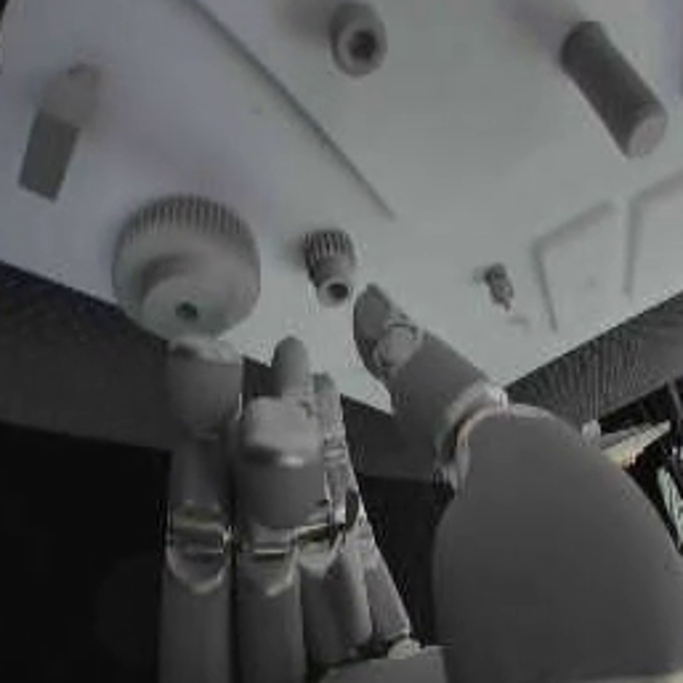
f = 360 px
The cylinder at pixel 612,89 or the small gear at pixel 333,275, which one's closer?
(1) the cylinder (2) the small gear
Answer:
1
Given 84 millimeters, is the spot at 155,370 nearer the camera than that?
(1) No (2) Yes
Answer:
1
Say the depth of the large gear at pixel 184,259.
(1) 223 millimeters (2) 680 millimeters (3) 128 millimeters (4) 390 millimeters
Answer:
3
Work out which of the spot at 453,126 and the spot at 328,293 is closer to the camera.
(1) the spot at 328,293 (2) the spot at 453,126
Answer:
2
